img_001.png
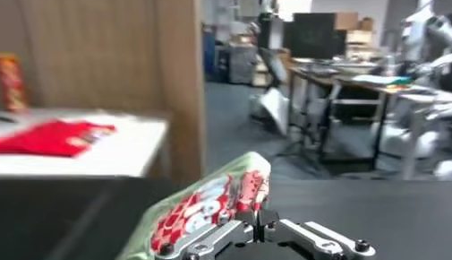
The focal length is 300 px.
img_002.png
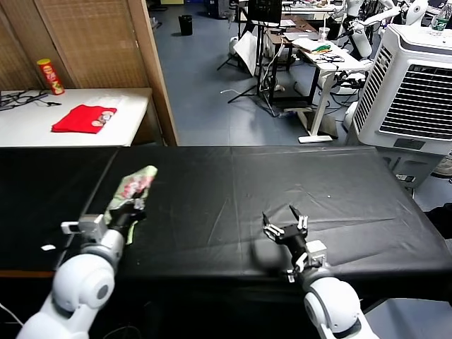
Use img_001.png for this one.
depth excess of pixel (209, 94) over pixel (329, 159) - 2.9 m
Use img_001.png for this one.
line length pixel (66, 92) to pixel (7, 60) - 0.3 m
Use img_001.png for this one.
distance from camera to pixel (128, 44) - 1.3 m
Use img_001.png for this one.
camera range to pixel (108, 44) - 1.3 m
